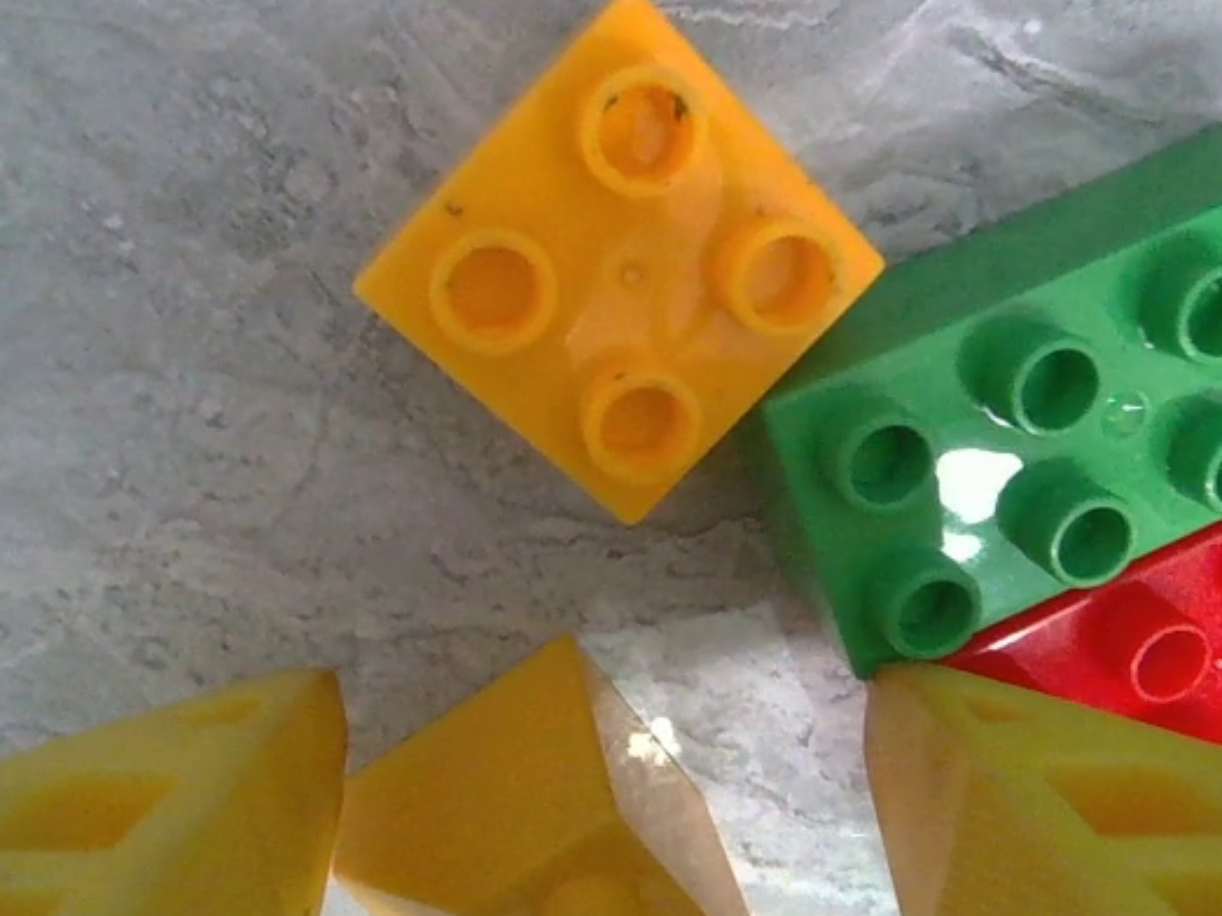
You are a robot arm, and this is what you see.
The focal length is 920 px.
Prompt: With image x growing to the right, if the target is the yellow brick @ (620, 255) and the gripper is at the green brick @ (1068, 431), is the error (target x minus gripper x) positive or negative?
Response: negative

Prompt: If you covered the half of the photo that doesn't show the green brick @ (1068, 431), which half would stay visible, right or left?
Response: right

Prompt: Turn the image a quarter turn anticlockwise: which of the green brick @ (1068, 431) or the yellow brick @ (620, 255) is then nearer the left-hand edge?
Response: the yellow brick

